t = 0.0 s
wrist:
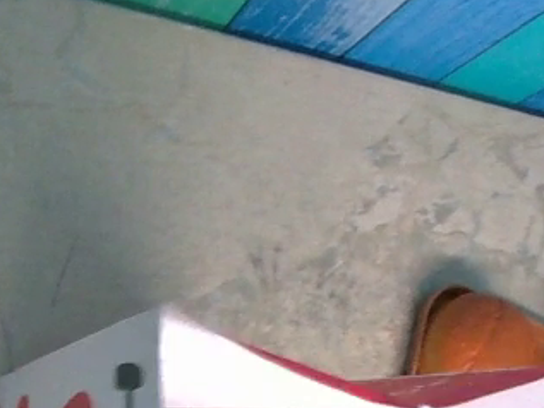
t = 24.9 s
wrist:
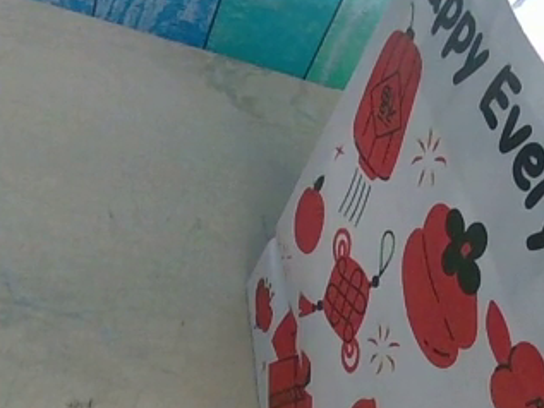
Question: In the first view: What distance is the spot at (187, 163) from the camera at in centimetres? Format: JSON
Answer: {"answer_cm": 41.3}

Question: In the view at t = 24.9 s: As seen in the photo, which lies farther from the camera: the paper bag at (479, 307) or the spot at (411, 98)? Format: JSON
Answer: {"answer": "spot at (411, 98)"}

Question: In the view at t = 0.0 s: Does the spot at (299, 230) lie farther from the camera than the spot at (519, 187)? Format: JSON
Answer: {"answer": false}

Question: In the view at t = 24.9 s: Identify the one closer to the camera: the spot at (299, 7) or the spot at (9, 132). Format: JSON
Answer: {"answer": "spot at (9, 132)"}

